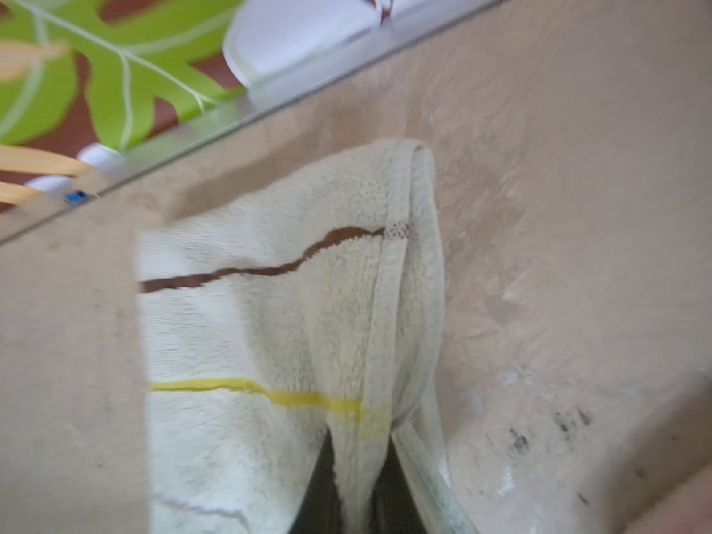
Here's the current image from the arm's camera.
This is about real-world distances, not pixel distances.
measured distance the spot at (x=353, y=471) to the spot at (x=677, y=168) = 9.0 in.
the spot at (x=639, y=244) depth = 6.6 in.
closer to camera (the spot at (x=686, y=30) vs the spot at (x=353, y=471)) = The spot at (x=353, y=471).
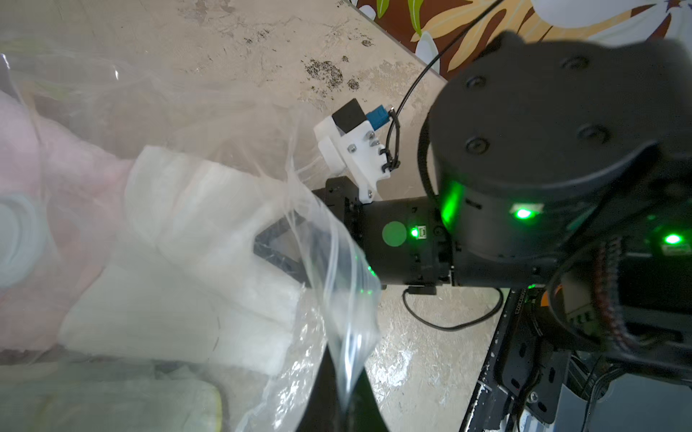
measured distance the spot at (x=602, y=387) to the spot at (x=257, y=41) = 24.3 in.
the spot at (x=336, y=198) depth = 5.9 in.
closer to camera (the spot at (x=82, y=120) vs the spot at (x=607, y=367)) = The spot at (x=82, y=120).
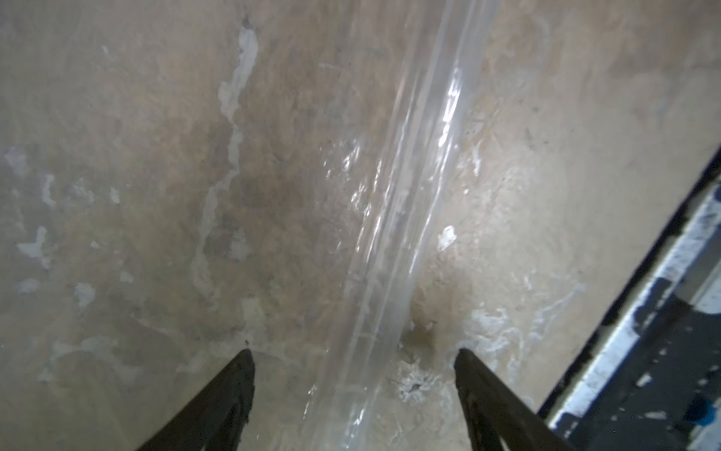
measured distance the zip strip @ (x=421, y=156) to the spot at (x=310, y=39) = 2.6 in.
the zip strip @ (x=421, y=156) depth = 4.2 in.
